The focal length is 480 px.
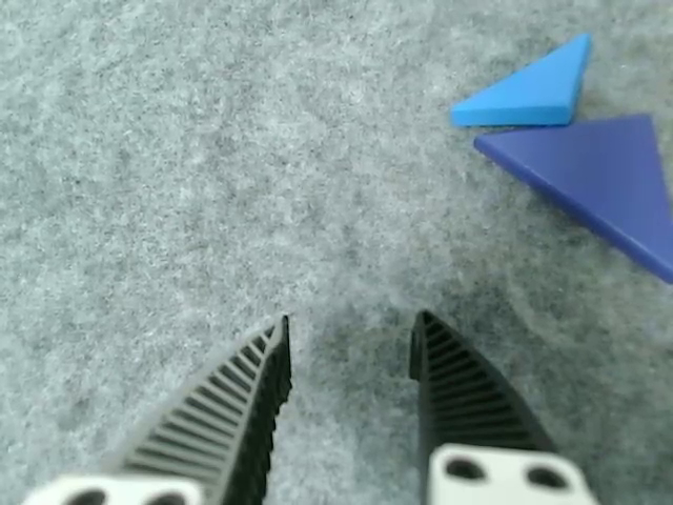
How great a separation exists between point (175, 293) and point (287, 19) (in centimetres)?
10.1

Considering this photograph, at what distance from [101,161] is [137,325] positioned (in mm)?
59

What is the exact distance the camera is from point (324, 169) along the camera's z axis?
0.520 ft

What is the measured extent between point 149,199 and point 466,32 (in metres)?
0.119

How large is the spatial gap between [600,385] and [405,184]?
83 mm

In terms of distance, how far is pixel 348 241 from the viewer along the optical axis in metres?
0.155

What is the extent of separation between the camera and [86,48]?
0.574 feet

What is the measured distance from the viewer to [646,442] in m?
0.136

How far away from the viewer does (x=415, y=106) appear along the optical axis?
0.156 m

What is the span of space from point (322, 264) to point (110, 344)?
0.078 meters

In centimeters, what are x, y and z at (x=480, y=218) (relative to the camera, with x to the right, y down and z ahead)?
(4.8, -0.9, 15.0)

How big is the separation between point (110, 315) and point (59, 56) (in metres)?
0.097

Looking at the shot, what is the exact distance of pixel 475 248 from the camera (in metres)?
0.149

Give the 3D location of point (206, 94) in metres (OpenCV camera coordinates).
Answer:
(-0.041, -0.053, 0.167)

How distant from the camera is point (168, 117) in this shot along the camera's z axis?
168 millimetres

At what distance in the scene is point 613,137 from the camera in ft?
0.447

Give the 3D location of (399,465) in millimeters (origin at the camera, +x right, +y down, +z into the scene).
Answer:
(23, 67, 148)

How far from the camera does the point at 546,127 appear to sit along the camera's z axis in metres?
0.142
